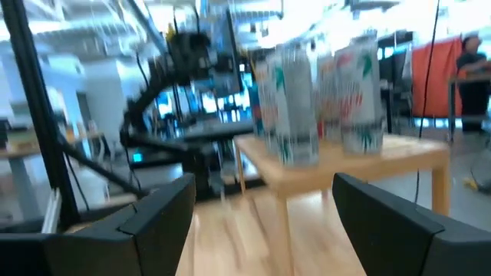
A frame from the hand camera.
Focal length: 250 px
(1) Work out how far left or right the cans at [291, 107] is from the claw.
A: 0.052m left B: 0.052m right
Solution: B
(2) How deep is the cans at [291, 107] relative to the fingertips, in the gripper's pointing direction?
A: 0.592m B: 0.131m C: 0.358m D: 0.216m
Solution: D
